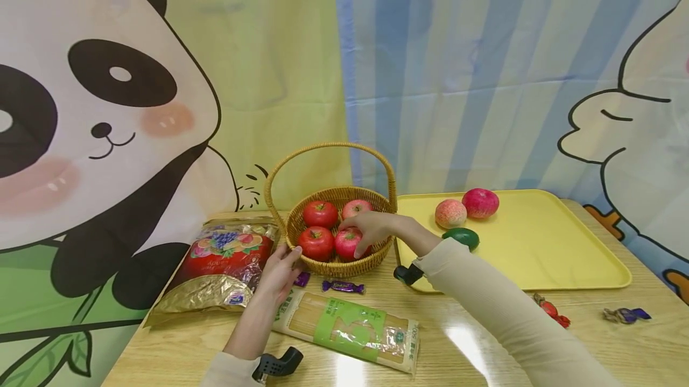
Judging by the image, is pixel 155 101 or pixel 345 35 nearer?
pixel 345 35

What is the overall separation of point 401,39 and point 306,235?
438 millimetres

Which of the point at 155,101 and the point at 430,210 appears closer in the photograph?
the point at 155,101

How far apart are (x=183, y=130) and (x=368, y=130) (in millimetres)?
393

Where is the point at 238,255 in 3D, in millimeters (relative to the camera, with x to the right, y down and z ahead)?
(-234, 147, 540)

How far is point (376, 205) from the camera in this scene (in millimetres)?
627

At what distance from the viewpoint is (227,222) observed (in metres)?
0.655

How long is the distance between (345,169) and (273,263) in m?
0.287

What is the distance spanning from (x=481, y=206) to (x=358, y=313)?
379 millimetres

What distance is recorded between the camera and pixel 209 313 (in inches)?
19.41

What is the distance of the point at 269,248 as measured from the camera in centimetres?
56.8

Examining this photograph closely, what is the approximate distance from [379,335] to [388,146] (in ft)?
1.362

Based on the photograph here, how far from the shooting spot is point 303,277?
536 mm

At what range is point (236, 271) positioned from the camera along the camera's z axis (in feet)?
1.682

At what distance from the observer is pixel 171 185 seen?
0.566 m

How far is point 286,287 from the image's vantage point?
0.447 metres

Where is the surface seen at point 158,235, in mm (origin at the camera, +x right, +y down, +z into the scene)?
(-407, 99, 543)

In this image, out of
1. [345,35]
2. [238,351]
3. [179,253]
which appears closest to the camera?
[238,351]

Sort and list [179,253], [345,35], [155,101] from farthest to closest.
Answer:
1. [179,253]
2. [155,101]
3. [345,35]

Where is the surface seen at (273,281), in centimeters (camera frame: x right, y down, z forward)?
(-12.3, 16.2, 41.9)

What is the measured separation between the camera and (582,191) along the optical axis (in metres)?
0.651

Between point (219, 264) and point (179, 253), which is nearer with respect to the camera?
point (219, 264)

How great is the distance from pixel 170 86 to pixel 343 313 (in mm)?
579
